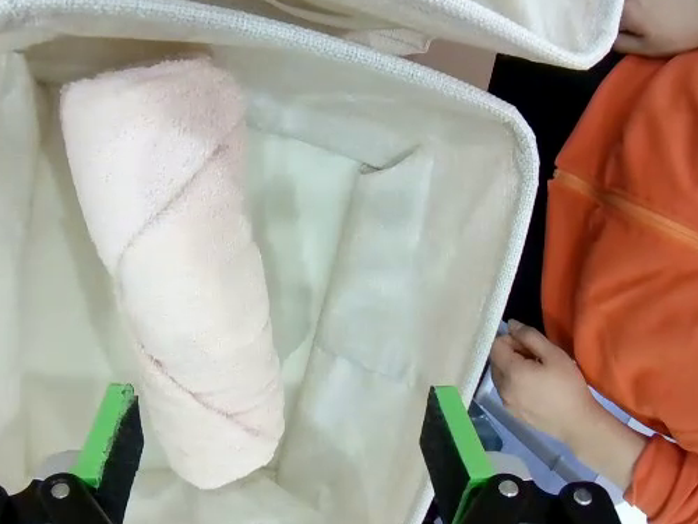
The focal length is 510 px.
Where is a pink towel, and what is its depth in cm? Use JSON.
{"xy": [172, 278], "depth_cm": 19.5}
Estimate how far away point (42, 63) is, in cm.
16.8
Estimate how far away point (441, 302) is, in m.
0.251
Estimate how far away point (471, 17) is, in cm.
14.2
